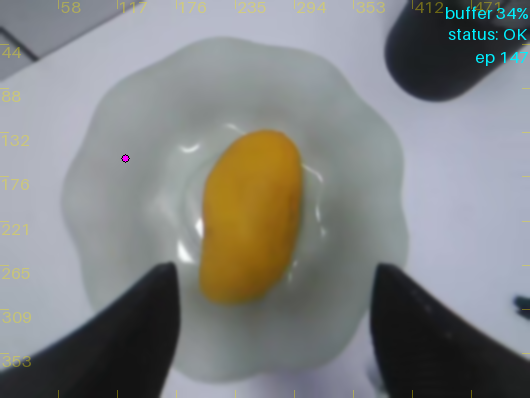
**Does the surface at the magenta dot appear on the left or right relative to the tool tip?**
left

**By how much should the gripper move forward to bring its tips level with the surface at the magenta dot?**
6.2 inches

